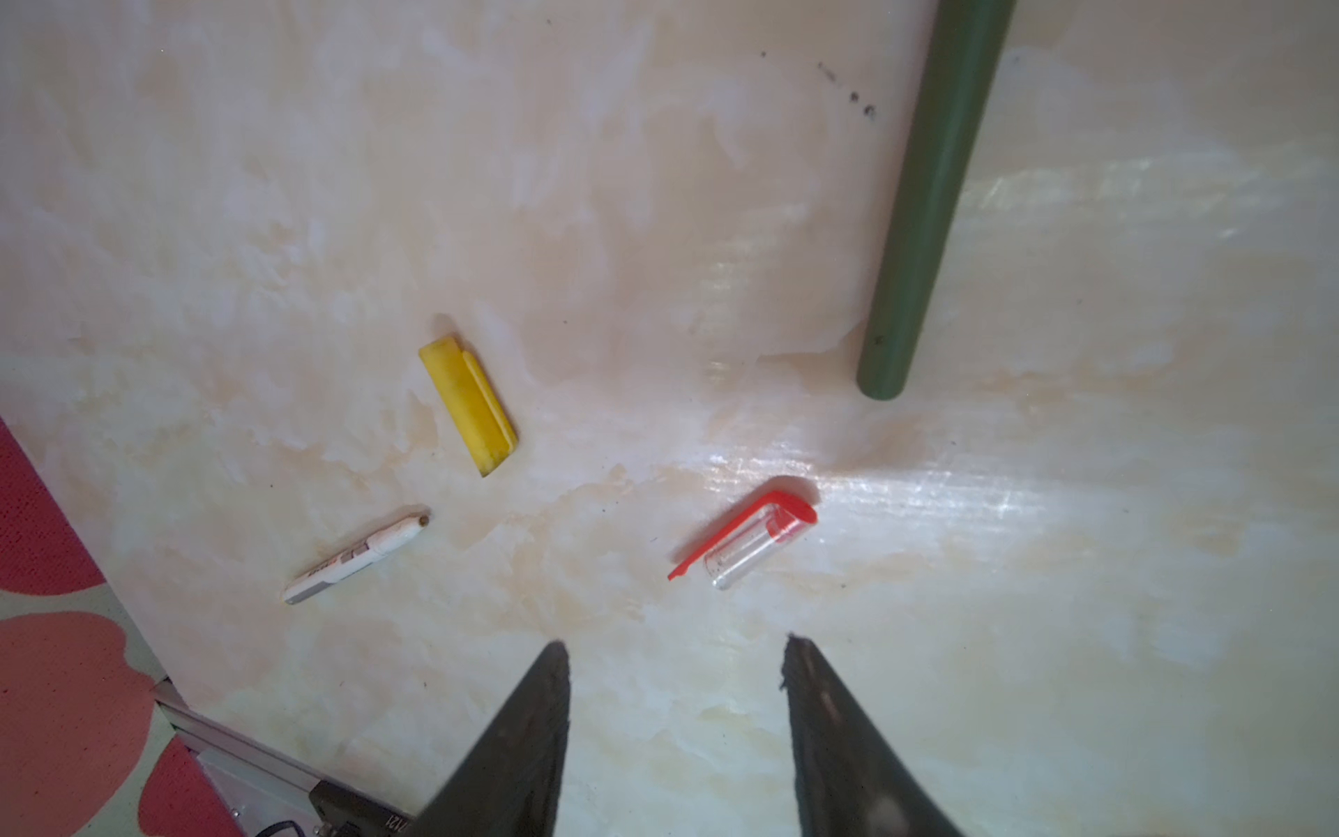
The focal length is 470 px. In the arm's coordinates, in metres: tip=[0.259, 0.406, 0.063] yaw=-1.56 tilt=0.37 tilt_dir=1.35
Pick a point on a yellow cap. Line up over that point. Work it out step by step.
Yellow cap: at (470, 396)
Spot straight below the gripper: (733, 528)
Error right in the picture ≈ -0.083 m
Error up in the picture ≈ 0.031 m
Picture right, in the arm's axes = (cos(yaw), sin(yaw)) = (cos(-1.56), sin(-1.56)) = (0.011, -1.000)
Picture up, in the arm's axes = (-sin(yaw), cos(yaw)) = (1.000, 0.011)
Move = error right * picture right + error up * picture up = -0.083 * (0.011, -1.000) + 0.031 * (1.000, 0.011) = (0.030, 0.083) m
Goal = tip + move = (0.259, 0.406) + (0.030, 0.083) = (0.289, 0.489) m
Distance to move = sqrt(0.030^2 + 0.083^2) = 0.088 m
Lined up before moving (within 0.02 m)? 0.088 >= 0.02, so no
